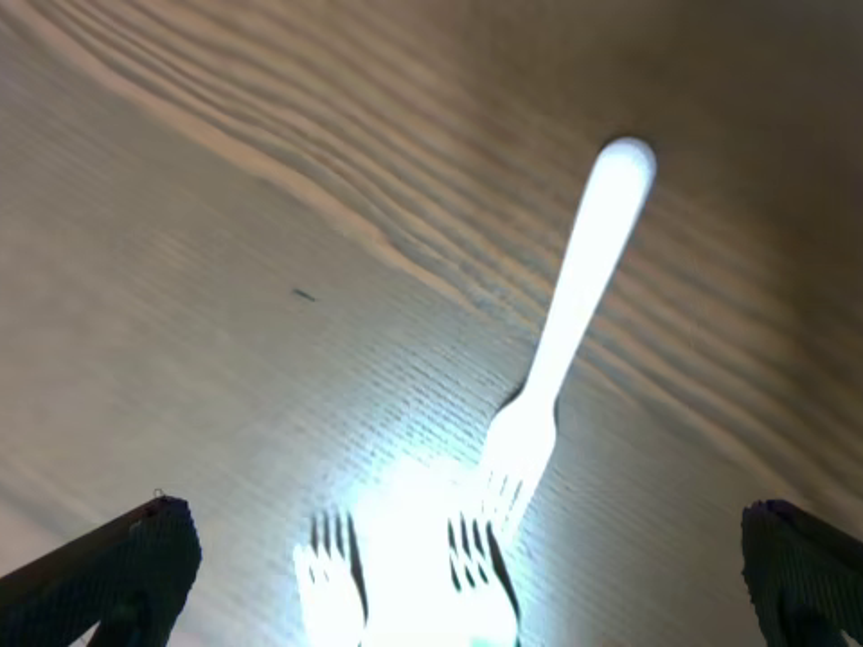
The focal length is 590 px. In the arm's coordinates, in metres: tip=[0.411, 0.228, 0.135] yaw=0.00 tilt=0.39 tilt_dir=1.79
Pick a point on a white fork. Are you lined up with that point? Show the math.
White fork: at (520, 434)
Spot straight below the gripper: (491, 379)
Gap right in the image ≈ 0.012 m
Gap up in the image ≈ -0.022 m
Image right, in the arm's axes = (cos(yaw), sin(yaw)) = (cos(0.00), sin(0.00)) = (1.000, 0.000)
Image up, in the arm's axes = (-sin(yaw), cos(yaw)) = (0.000, 1.000)
Move = gap right × image right + gap up × image up = 0.012 × (1.000, 0.000) + (-0.022) × (0.000, 1.000) = (0.012, -0.022) m
Target = tip + move = (0.411, 0.228) + (0.012, -0.022) = (0.423, 0.206) m
Distance to move = √(0.012² + (-0.022)²) = 0.025 m
Lined up (within 0.02 m)? 0.025 ≥ 0.02, so no
